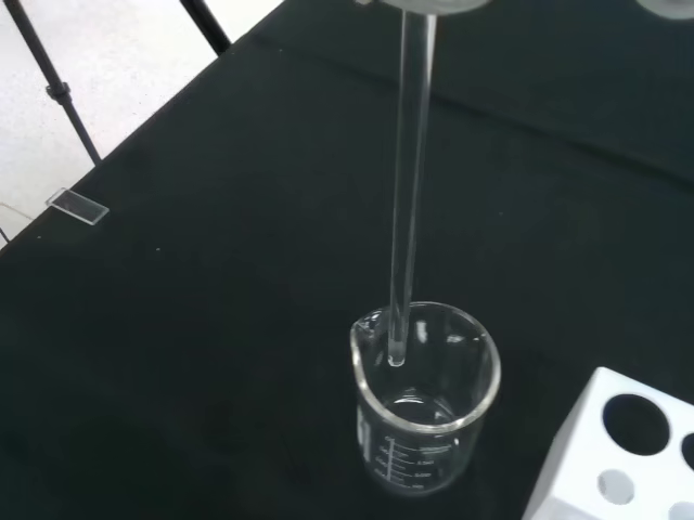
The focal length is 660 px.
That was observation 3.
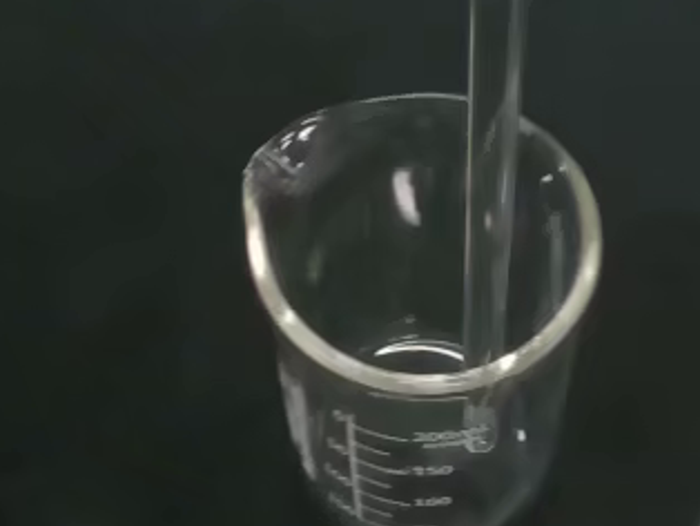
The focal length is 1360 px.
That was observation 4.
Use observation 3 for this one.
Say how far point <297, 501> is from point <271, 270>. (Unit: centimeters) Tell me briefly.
Approximately 16.3 centimeters.
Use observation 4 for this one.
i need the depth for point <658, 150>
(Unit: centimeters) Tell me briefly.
Somewhere near 39.3 centimeters.
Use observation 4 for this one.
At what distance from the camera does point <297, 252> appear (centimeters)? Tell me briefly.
Maybe 28.7 centimeters.
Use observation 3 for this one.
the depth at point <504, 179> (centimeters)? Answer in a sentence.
That's 52.2 centimeters.
